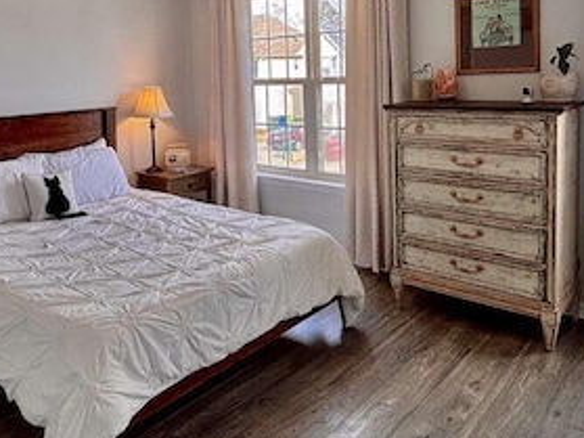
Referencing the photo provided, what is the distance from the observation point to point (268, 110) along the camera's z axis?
470cm

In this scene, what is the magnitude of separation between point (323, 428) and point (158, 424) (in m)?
0.68

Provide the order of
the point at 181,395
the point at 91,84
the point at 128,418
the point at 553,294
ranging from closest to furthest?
the point at 128,418 → the point at 181,395 → the point at 553,294 → the point at 91,84

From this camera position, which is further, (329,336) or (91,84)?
(91,84)

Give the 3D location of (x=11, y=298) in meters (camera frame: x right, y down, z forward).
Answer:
(-1.16, 0.31, 2.29)

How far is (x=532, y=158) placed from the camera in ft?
9.70

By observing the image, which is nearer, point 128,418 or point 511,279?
point 128,418

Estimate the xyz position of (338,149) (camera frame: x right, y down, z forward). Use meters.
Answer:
(0.35, -0.58, 4.42)

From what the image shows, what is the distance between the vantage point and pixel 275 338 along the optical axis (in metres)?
3.03

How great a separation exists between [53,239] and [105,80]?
1.80 metres

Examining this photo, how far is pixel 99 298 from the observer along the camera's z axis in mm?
2257

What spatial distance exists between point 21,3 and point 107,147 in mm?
1209

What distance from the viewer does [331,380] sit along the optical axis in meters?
2.85

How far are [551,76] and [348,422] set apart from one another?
2098 mm

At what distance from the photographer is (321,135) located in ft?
14.7

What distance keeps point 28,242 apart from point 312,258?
4.96ft

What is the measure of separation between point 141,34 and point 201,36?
59 centimetres

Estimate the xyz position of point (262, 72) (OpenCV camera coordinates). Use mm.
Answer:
(-266, -1281, 4646)

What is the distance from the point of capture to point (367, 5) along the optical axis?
3.71 m

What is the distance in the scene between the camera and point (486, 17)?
338cm

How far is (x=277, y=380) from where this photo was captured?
2.84 m

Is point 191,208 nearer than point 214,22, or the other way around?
point 191,208

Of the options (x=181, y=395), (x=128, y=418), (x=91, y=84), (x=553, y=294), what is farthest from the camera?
(x=91, y=84)
